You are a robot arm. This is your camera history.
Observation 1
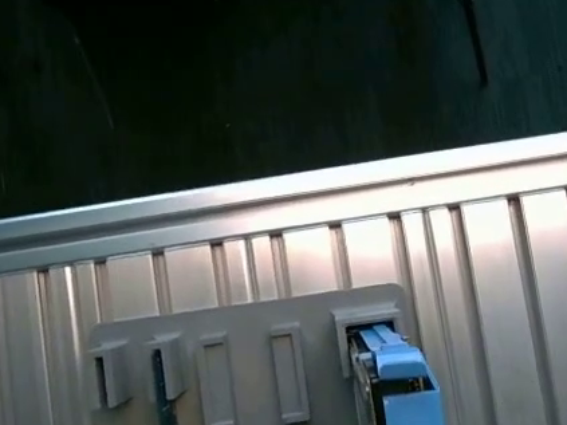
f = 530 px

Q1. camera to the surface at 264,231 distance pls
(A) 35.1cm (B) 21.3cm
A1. A

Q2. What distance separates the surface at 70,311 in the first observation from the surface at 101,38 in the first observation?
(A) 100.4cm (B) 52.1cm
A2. A

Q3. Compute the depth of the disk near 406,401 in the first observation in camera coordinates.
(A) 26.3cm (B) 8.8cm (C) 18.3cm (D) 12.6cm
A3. C

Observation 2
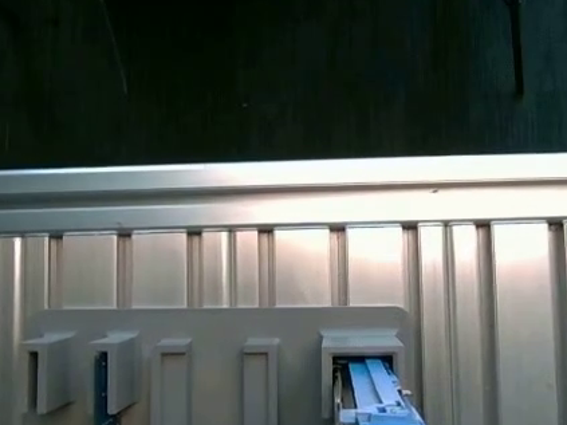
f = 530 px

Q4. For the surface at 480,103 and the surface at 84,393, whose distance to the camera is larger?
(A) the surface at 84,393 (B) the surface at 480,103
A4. B

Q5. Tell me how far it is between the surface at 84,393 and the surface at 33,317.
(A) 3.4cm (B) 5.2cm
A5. B

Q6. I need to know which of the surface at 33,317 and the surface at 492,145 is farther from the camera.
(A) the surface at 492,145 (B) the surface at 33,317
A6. A

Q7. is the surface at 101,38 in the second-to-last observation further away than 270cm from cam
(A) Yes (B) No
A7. B

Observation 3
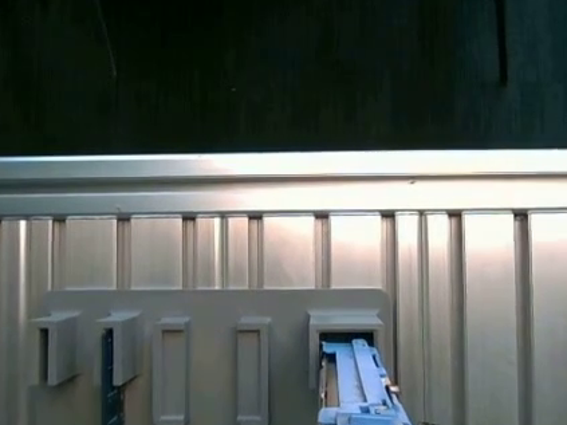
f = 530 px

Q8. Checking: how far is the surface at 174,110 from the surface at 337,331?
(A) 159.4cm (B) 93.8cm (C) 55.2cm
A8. B

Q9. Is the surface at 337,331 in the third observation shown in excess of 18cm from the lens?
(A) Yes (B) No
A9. A

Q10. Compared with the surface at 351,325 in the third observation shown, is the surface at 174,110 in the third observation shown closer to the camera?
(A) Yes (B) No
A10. B

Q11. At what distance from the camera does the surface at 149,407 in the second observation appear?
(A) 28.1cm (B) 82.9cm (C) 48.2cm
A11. A

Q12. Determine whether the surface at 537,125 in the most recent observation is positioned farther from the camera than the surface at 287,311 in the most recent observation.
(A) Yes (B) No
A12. A

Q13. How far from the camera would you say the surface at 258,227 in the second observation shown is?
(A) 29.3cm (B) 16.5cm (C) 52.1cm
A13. A

